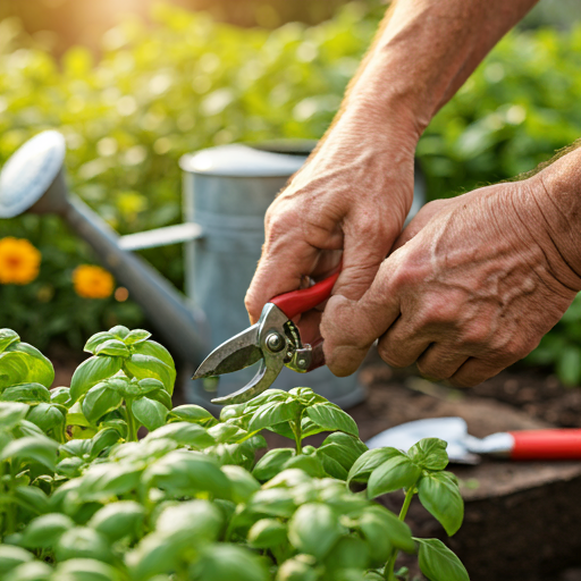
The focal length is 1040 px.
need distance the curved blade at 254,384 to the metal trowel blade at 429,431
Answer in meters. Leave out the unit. 0.328
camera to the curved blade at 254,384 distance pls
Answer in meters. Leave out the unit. 0.756
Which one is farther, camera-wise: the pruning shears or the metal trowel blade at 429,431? metal trowel blade
